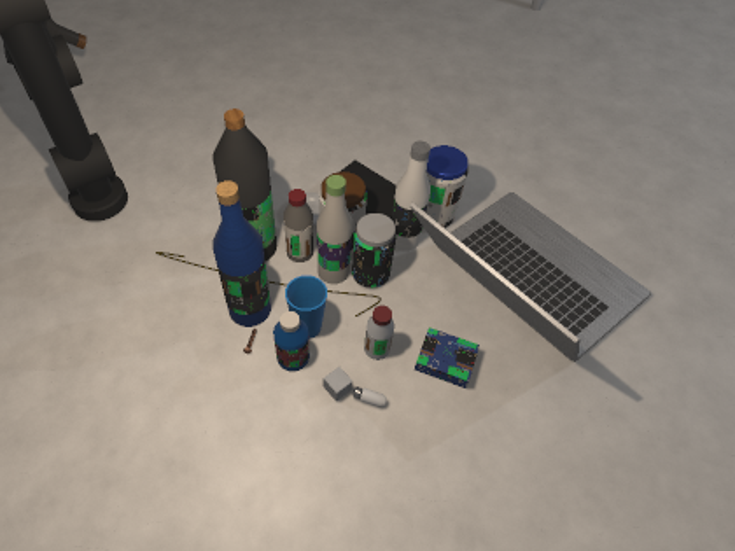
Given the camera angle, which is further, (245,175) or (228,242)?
(245,175)

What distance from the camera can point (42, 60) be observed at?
0.846 meters

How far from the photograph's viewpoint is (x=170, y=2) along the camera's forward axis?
5.177 feet

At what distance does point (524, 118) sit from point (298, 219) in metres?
0.665

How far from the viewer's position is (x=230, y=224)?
786 mm

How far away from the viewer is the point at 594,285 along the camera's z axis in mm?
1058

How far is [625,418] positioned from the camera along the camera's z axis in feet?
3.030

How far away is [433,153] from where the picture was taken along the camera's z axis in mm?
1041

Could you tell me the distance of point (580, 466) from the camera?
873 millimetres

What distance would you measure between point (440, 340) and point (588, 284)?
310mm

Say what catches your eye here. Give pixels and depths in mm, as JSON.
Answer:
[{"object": "bottle", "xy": [412, 193], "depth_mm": 974}, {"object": "box", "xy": [447, 357], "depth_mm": 932}]

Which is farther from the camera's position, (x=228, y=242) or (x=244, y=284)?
(x=244, y=284)

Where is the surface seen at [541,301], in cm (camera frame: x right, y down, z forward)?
(30.2, 4.6, 102.9)

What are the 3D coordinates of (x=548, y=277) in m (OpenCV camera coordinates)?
(0.324, 0.003, 1.062)

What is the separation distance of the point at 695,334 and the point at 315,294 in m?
0.652

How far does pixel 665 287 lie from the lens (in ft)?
3.547

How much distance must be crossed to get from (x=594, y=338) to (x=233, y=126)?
0.684m
